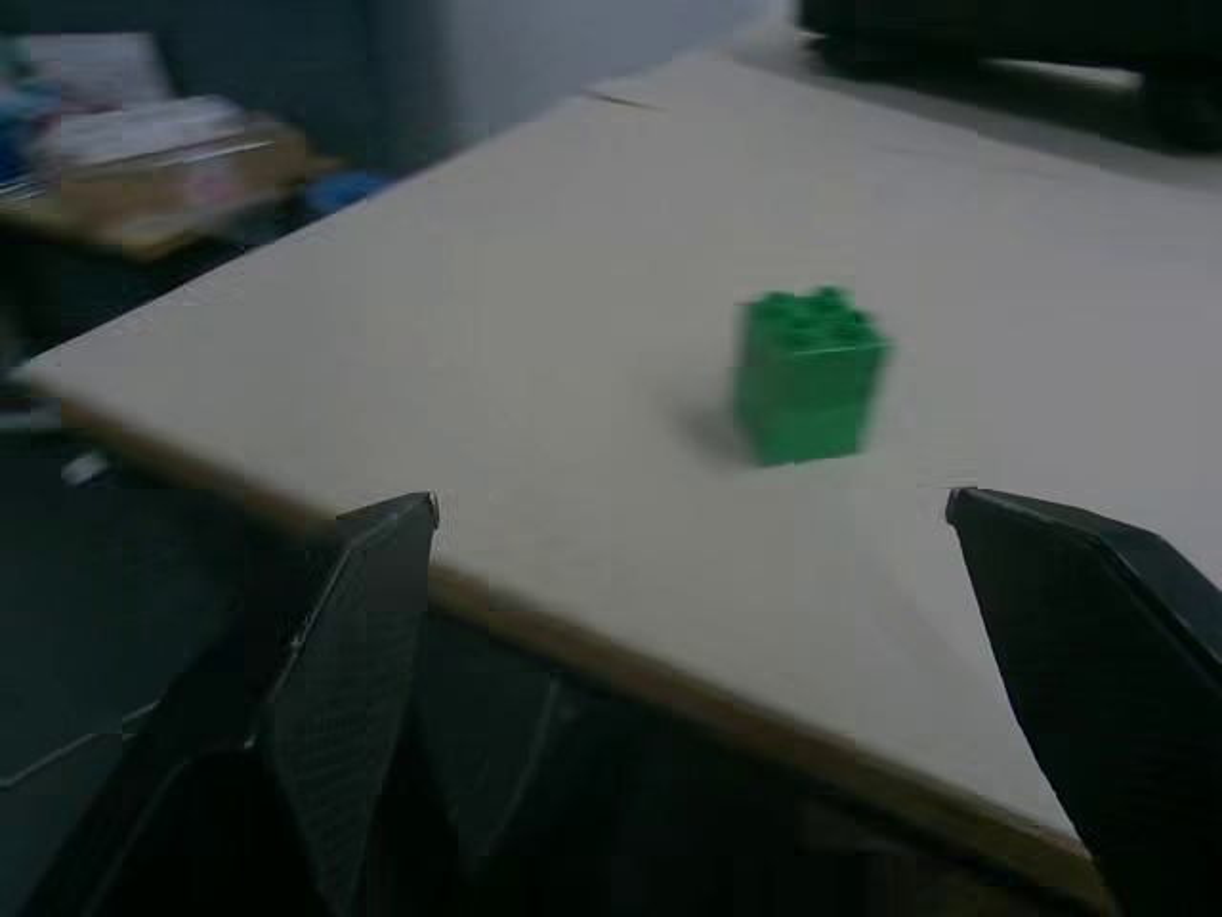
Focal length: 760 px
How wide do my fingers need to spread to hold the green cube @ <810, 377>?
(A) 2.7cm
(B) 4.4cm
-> B
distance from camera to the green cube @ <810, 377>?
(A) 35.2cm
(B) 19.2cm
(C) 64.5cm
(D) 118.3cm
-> B
